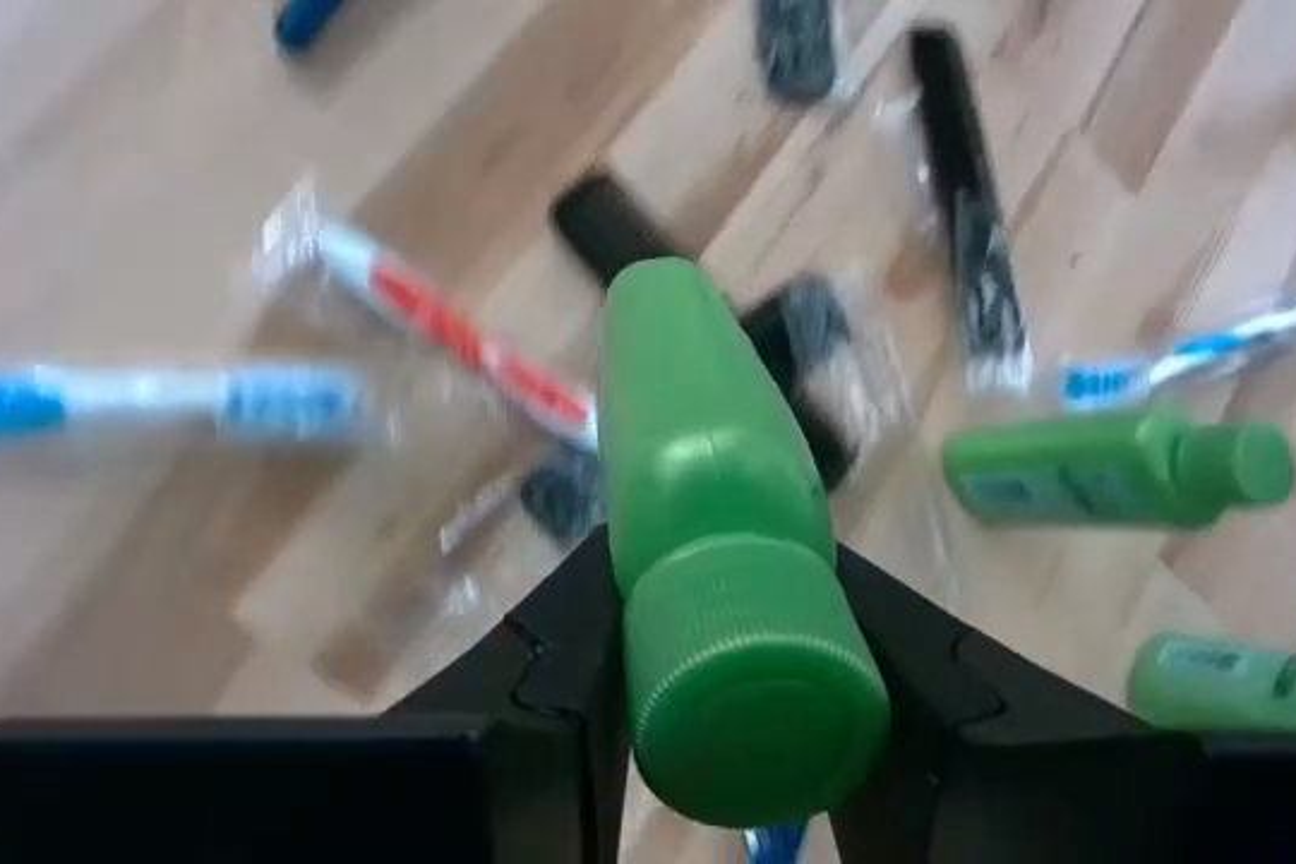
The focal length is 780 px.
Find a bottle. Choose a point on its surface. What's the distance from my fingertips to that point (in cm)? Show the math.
Where the fingertips would meet: pixel (712, 576), depth ≈ 11.0 cm
Bottle: pixel (1107, 469), depth ≈ 21.7 cm
Ahead = object depth − fingertip depth = 21.7 − 11.0 = 10.7 cm
Right of the fingertips ≈ 12.1 cm
Down from the fingertips ≈ -1.1 cm
Straight-line distance = √(ahead² + right² + down²) = √(10.7² + 12.1² + (-1.1)²) = 16.2 cm
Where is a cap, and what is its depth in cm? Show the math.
Pixel: (757, 692)
Edge pixels: (630, 692), (873, 666)
Size in the image = √((873 − 630)² + (692 − 666)²) = 244 px
Actual size ≈ 2.1 cm
Depth = focal length × actual size / size in the image = 780 × 2.1 / 244 = 6.7 cm
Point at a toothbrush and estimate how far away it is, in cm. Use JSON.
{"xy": [8, 404], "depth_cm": 18.0}
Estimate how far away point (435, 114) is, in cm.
23.0
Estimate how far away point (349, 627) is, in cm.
21.1
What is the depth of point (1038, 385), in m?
0.29
